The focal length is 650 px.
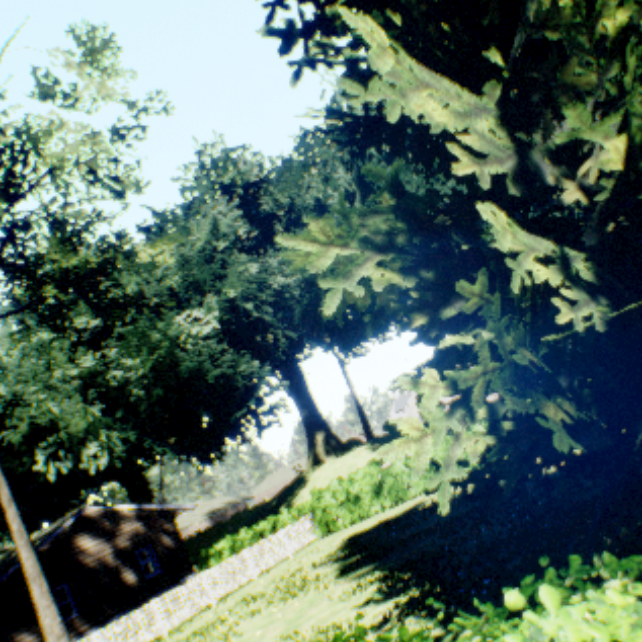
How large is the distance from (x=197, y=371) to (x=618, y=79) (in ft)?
138

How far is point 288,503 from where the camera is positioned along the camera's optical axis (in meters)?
56.1

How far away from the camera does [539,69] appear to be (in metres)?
6.25

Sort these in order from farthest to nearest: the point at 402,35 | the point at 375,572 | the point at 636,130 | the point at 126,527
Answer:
the point at 126,527 → the point at 375,572 → the point at 402,35 → the point at 636,130

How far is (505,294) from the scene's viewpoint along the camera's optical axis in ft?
20.1

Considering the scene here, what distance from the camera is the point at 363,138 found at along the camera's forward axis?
10167mm

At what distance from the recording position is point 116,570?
1409 inches

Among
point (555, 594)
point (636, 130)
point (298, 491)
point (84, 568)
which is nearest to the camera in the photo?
point (555, 594)

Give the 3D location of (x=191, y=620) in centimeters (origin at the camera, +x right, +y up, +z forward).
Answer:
(-470, -1142, 2613)

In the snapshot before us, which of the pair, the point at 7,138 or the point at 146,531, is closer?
the point at 7,138

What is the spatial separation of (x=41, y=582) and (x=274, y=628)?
40.2 ft

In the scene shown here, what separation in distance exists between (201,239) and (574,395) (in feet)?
147

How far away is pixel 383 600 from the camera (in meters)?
13.1

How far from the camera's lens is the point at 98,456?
43.7 m

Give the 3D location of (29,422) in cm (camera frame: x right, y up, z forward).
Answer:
(-1690, -599, 4216)

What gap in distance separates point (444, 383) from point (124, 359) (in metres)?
41.7

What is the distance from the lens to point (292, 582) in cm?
2240

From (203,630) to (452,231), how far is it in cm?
1850

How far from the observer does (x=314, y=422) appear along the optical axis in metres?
60.8

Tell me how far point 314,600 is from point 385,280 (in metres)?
12.2

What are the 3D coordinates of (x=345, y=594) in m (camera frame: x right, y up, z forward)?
(0.69, -6.54, 15.76)

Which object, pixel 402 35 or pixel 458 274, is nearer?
pixel 458 274

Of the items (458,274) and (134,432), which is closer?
(458,274)
